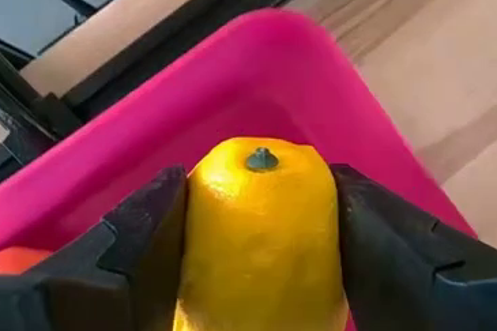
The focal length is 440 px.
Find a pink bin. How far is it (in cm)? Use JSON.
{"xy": [266, 82], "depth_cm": 12.4}
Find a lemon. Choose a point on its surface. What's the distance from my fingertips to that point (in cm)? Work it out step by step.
Where the fingertips would meet: at (260, 188), depth ≈ 11.0 cm
Lemon: at (260, 298), depth ≈ 8.2 cm
Forward = object depth − fingertip depth = 8.2 − 11.0 = -2.8 cm
Right of the fingertips ≈ -0.2 cm
Down from the fingertips ≈ 1.6 cm
Distance = √(forward² + right² + down²) = √((-2.8)² + (-0.2)² + 1.6²) = 3.2 cm
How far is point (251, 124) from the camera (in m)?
0.13
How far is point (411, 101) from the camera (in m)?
0.17
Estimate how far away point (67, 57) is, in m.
0.18
